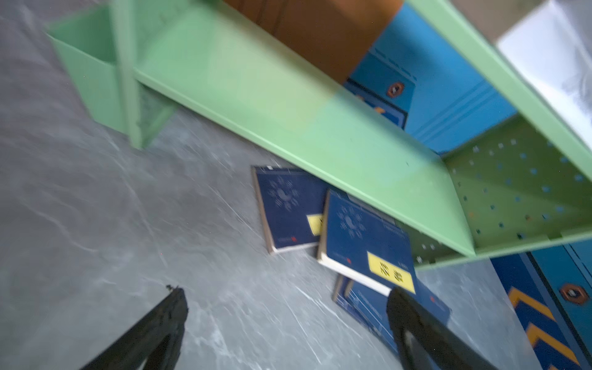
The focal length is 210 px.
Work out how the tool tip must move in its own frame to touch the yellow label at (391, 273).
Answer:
17.0 centimeters right, then 18.7 centimeters down, then 17.5 centimeters forward.
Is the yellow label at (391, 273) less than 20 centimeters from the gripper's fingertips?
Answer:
No.
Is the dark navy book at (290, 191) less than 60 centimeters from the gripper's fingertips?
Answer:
Yes.
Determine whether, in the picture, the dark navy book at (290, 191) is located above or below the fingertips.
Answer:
Above.
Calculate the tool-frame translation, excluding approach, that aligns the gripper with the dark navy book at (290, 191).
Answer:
0.8 centimeters right, then 8.3 centimeters down.
